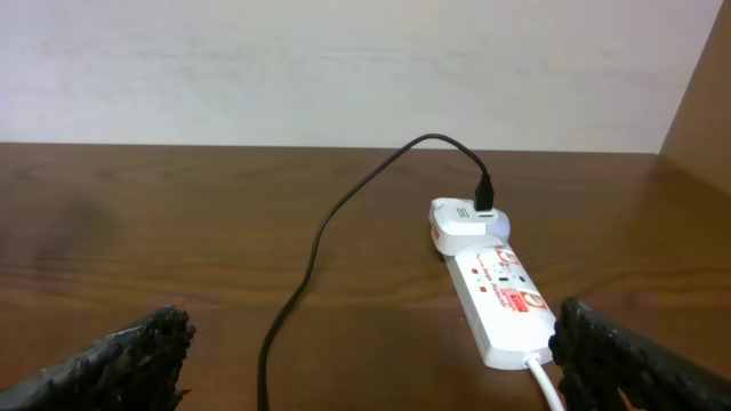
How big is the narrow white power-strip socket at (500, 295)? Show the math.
True size ≈ 15.0 cm
Edges: (460, 199), (527, 358)
Size in the image = √((527 - 460)² + (358 - 199)²) = 173 px
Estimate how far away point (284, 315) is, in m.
0.30
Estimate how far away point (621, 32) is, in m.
0.55
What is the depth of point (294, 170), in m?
0.53
